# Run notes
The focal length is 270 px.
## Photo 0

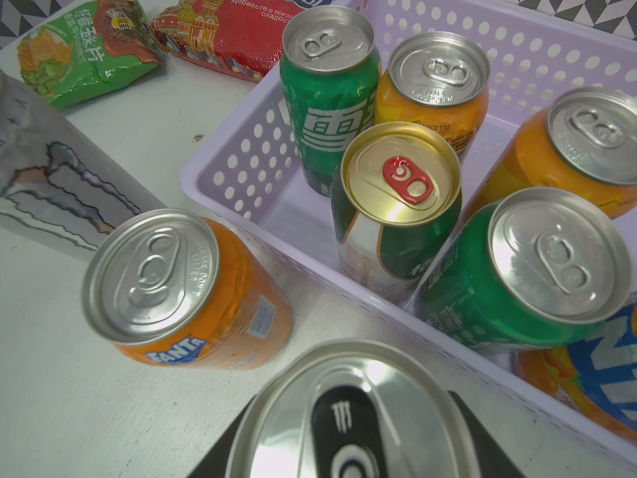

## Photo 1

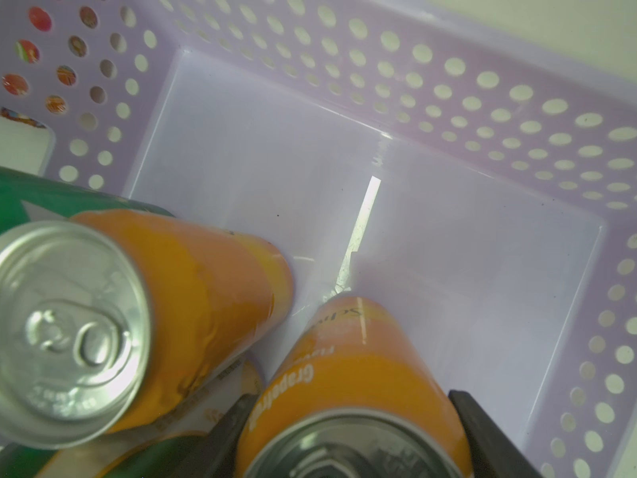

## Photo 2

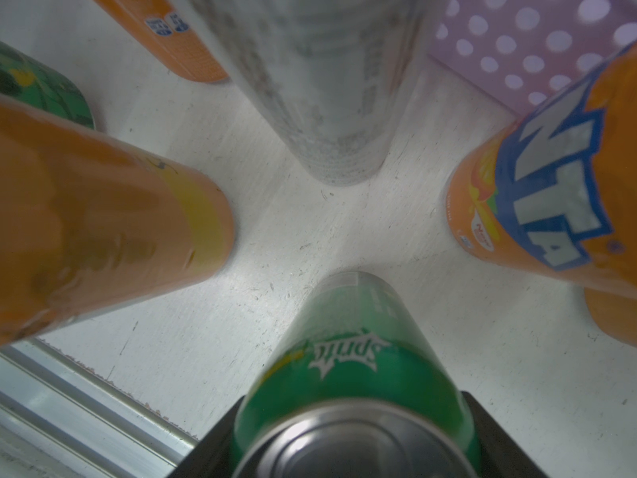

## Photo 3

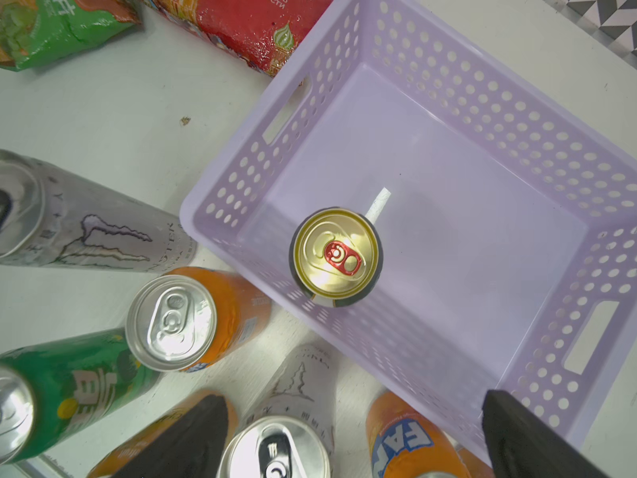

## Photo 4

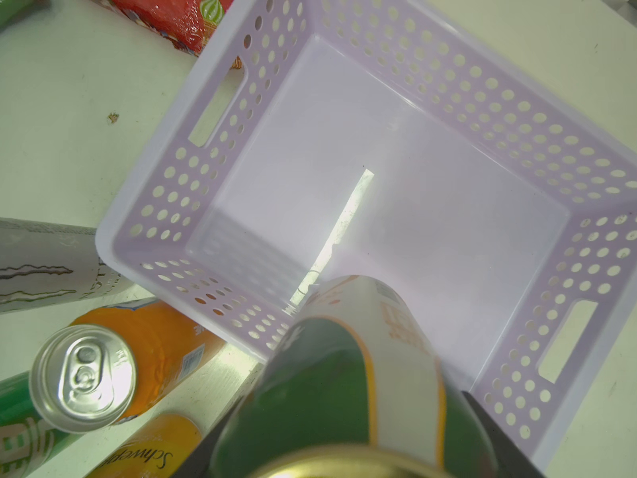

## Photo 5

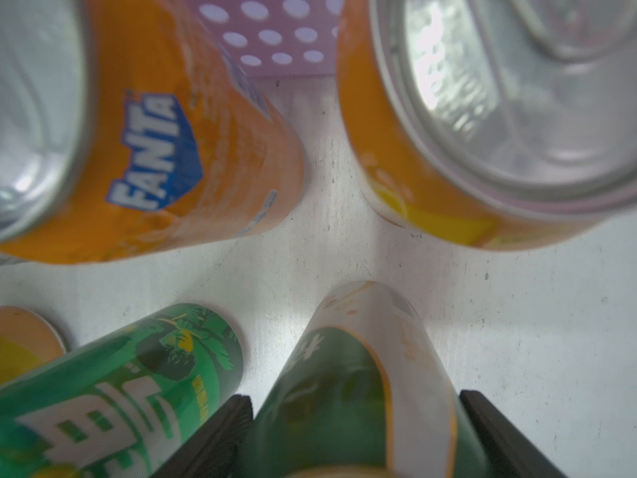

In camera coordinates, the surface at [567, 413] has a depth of 5.6 inches.
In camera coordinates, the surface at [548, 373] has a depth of 5.6 inches.
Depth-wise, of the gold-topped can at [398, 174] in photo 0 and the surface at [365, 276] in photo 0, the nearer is the gold-topped can at [398, 174] in photo 0.
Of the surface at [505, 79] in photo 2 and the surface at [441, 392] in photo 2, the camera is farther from the surface at [505, 79] in photo 2.
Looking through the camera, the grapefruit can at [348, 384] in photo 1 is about 2.7 inches away.
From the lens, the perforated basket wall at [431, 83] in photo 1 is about 5.0 inches away.
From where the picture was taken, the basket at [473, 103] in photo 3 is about 9.9 inches away.
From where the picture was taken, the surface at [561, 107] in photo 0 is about 5.1 inches away.
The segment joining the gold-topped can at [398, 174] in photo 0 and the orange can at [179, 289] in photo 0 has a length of 4.1 inches.
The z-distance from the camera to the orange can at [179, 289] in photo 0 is 4.3 inches.
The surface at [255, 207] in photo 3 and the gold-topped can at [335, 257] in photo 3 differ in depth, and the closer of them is the gold-topped can at [335, 257] in photo 3.
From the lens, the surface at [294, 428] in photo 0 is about 2.5 inches away.
